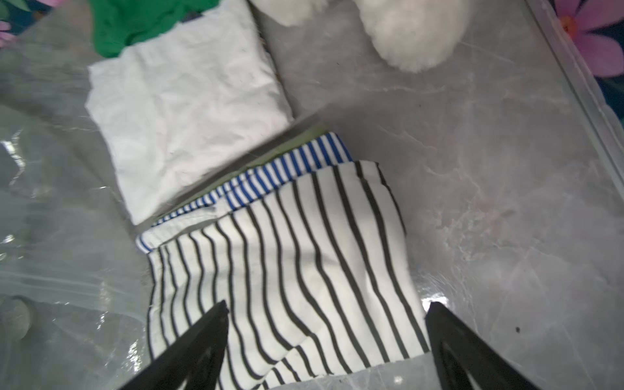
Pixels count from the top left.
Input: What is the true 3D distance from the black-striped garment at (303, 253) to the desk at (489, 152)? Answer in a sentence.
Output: The black-striped garment at (303, 253) and the desk at (489, 152) are 20.0 cm apart.
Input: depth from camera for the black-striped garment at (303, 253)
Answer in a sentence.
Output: The picture puts the black-striped garment at (303, 253) at a depth of 17.5 cm.
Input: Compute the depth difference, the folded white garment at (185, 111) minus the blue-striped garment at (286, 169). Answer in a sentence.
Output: How much farther the folded white garment at (185, 111) is than the blue-striped garment at (286, 169) from the camera: 4.8 cm.
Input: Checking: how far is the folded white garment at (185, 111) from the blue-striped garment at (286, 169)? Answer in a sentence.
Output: The blue-striped garment at (286, 169) lies at a distance from the folded white garment at (185, 111) of about 14.8 cm.
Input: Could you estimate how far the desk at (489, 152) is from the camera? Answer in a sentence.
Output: The camera is separated from the desk at (489, 152) by 21.4 cm.
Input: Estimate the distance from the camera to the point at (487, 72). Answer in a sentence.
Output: Seen from the camera, the point at (487, 72) lies at a depth of 21.7 cm.
